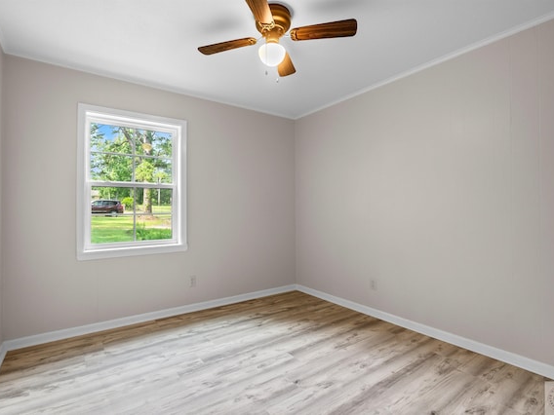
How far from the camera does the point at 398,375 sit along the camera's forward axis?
222 cm

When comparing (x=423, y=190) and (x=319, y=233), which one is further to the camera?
(x=319, y=233)

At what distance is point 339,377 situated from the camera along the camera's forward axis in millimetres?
2195

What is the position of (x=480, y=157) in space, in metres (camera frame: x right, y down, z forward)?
(1.71, -0.42, 2.56)

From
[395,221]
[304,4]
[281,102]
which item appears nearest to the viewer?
[304,4]

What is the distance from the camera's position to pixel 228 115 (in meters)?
3.89

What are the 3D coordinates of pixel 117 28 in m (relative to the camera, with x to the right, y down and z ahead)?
(-1.23, -1.38, 2.27)

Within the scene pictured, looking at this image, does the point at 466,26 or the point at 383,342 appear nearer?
the point at 466,26

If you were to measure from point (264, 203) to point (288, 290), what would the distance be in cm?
134

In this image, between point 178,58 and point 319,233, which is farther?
point 319,233

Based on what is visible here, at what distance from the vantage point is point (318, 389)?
205 cm

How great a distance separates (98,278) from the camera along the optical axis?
2.98m

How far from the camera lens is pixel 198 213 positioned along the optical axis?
11.9ft

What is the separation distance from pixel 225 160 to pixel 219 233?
95cm

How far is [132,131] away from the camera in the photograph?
328 centimetres

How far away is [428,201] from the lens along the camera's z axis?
2.92 metres

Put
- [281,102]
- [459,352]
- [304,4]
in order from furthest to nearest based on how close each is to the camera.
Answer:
[281,102] > [459,352] > [304,4]

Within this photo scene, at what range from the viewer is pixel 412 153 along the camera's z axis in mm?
3059

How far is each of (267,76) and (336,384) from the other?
2.88m

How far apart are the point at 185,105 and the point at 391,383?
3.42m

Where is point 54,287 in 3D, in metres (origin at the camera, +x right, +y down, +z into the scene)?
(-2.10, 0.76, 2.75)

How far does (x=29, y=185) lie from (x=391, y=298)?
12.2 ft

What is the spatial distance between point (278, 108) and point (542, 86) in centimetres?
275
